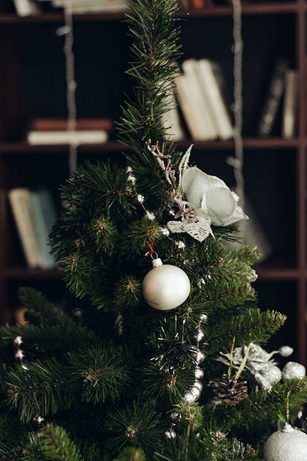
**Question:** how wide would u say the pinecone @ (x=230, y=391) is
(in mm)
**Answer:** around 44 millimetres

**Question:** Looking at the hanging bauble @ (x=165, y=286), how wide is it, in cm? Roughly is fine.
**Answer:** around 7 centimetres

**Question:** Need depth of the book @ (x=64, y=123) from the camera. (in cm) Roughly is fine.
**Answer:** around 225 centimetres

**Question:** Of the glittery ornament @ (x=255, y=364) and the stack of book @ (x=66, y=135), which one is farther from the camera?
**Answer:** the stack of book

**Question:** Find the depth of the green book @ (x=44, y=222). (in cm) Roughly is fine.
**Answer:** around 227 centimetres

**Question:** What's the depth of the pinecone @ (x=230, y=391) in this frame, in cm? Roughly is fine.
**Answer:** around 112 centimetres

